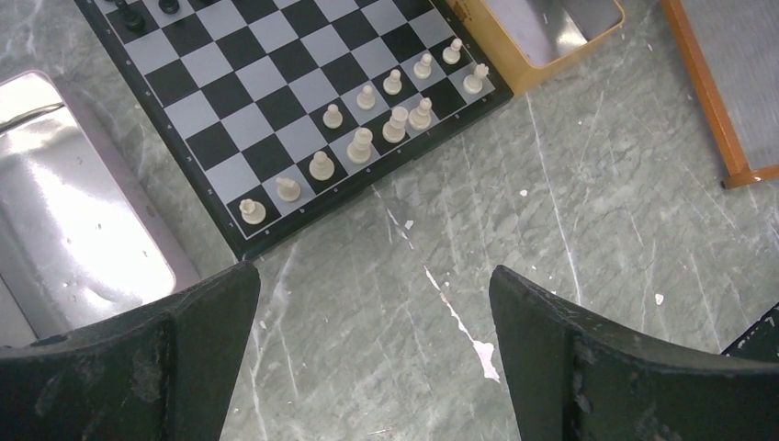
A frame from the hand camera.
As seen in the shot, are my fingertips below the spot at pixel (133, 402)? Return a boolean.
False
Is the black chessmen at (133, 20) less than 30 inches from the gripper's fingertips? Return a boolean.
True
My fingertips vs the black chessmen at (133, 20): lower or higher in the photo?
Lower
